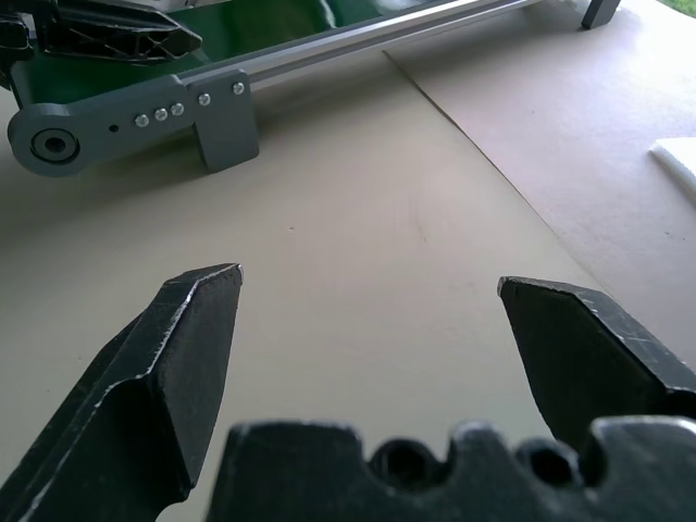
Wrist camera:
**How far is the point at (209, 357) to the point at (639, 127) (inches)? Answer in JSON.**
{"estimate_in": 16.8}

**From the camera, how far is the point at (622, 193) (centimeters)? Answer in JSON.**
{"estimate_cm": 31.7}

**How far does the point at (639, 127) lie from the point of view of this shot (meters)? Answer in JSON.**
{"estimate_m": 0.370}

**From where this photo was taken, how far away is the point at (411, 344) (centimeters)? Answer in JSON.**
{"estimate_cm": 23.4}

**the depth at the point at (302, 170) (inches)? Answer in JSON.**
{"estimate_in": 12.5}

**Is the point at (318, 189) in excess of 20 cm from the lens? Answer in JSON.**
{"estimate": true}

